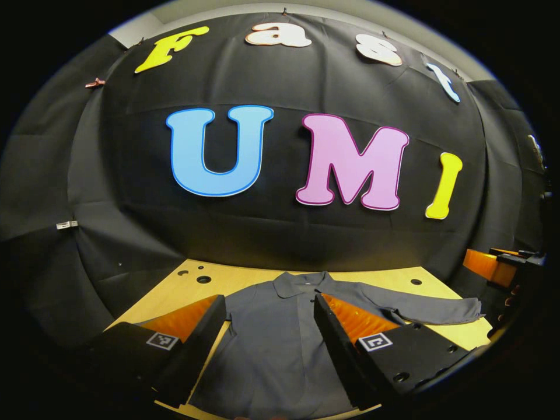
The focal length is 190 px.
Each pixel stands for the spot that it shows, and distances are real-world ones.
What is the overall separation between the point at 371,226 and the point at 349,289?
0.25 m

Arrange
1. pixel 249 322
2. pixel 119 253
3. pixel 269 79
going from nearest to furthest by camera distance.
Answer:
pixel 249 322, pixel 269 79, pixel 119 253

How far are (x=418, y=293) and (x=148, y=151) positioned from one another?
1.10 m

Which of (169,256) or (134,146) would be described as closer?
(134,146)

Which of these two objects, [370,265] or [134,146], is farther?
[370,265]

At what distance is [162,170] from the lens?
0.52 meters

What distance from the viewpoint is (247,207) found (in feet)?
1.88

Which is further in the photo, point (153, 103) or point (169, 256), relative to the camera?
point (169, 256)

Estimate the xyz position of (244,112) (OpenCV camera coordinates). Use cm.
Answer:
(-10.0, -32.0, 46.6)

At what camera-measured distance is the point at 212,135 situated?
0.49 meters

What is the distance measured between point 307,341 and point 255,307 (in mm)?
180

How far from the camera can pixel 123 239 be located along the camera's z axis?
543 mm

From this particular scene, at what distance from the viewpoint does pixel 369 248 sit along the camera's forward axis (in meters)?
0.62

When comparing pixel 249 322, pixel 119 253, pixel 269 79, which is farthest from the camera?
pixel 119 253

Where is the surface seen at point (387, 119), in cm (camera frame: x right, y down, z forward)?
(34.2, -32.7, 45.5)

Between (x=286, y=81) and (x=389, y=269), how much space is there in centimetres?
87.3

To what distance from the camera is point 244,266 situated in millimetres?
680

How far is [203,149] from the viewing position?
0.50 meters

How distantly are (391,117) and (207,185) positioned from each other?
0.64 m

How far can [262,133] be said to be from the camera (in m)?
0.49

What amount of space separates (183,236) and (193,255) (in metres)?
0.10

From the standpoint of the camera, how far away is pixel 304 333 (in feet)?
1.12

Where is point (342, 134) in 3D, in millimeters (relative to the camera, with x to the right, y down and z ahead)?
(183, -248, 480)
